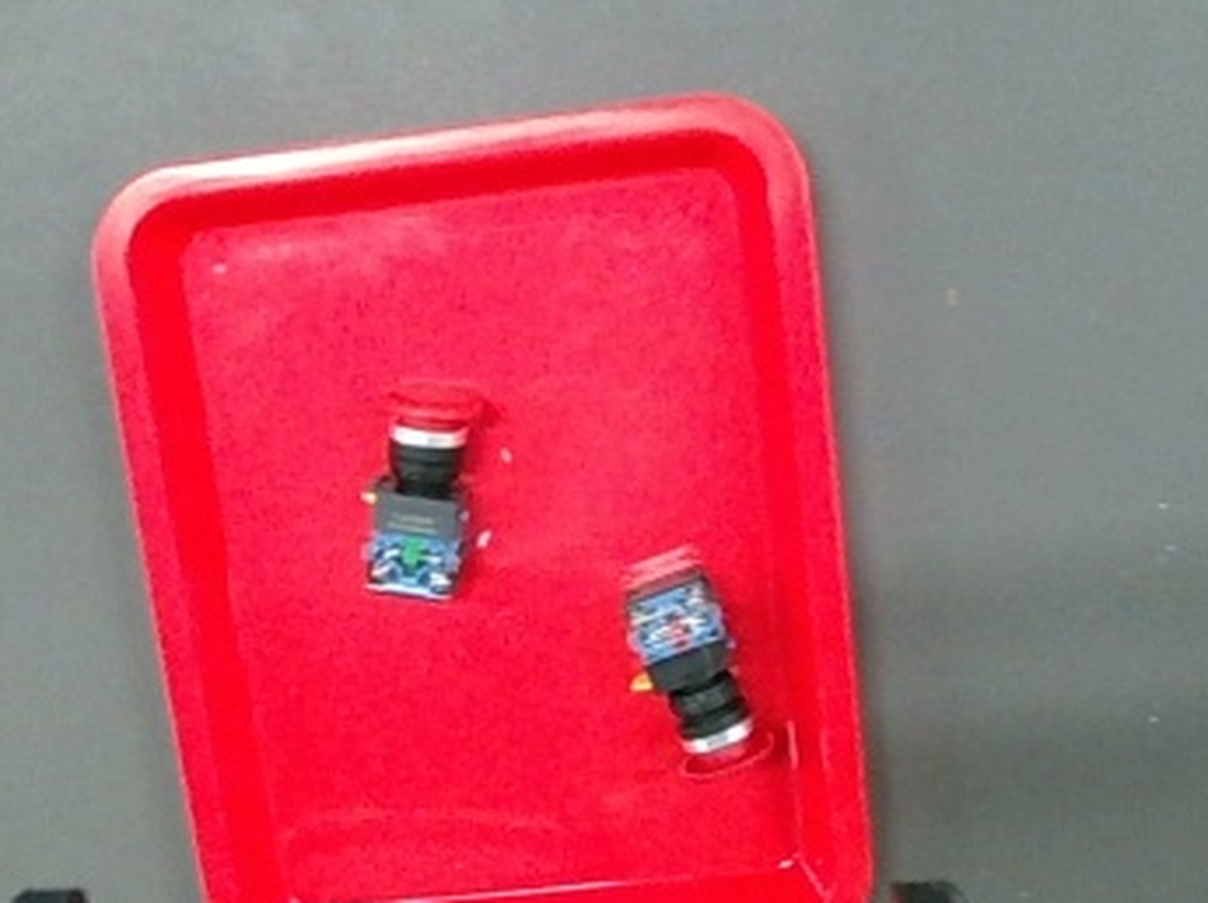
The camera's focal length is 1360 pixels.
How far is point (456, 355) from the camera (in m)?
0.529
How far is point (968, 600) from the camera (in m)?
0.536
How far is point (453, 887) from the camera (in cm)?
56.5
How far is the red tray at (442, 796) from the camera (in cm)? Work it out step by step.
True size: about 26.4 cm
Edge pixels: (155, 599), (839, 514)
Apparent size = sqrt((839 - 155)^2 + (599 - 514)^2) = 689 px
Depth = focal length * true size / apparent size = 1360 * 26.4 / 689 = 52.1 cm
